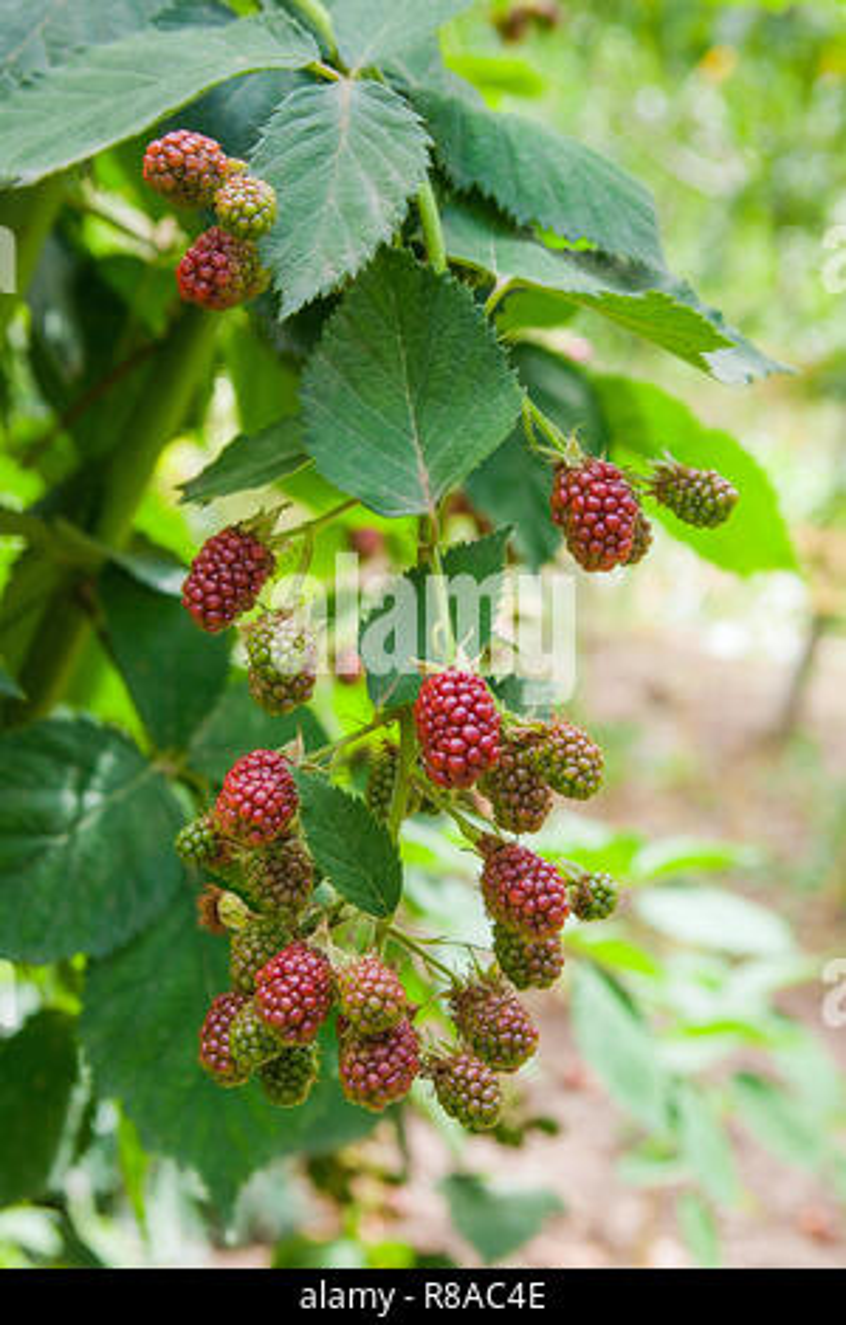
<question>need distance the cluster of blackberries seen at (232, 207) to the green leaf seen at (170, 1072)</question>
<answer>22.9 cm</answer>
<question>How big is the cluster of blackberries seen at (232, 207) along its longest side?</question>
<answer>3.3 cm</answer>
